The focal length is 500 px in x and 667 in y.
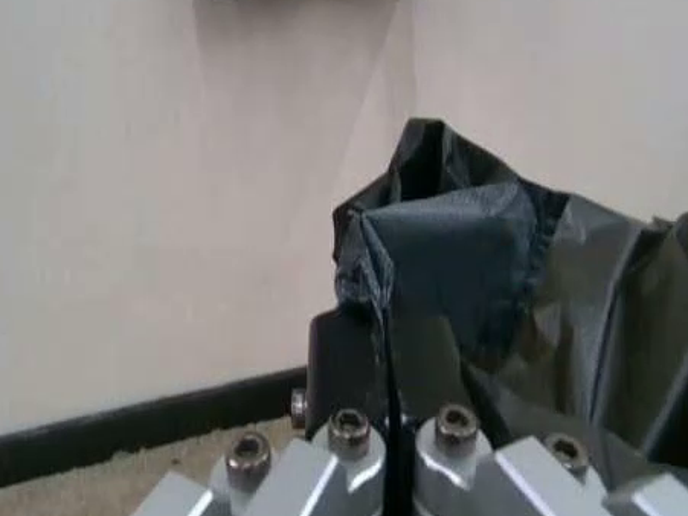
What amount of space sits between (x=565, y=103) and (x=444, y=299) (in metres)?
0.568

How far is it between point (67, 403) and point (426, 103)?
0.506m

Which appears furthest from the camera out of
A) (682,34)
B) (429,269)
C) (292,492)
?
(682,34)

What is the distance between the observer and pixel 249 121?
542 mm

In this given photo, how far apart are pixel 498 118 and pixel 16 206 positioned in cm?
54.9

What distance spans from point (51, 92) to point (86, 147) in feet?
0.159

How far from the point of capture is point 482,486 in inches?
2.84

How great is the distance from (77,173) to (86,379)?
18.9 centimetres

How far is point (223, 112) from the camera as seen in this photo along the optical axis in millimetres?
532

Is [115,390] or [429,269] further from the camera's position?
[115,390]

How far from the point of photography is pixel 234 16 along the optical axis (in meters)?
0.509

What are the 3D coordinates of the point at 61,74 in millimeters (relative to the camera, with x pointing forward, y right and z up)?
(480, -276, 134)

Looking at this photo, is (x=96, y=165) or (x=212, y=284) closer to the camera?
(x=96, y=165)

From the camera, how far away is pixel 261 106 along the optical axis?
54.1 centimetres

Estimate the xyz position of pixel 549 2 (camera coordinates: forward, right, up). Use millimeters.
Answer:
(597, 240, 223)

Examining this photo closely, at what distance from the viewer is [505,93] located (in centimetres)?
61.5

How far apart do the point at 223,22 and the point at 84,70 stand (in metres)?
0.141

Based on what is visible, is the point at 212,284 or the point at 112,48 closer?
the point at 112,48

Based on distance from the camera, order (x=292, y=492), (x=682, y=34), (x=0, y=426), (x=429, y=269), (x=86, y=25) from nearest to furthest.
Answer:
1. (x=292, y=492)
2. (x=429, y=269)
3. (x=86, y=25)
4. (x=0, y=426)
5. (x=682, y=34)

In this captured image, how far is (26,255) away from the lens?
0.516 metres

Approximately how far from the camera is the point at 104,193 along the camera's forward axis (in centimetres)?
52.1

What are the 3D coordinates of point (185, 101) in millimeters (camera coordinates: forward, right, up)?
(518, -166, 122)

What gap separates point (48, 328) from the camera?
544 millimetres
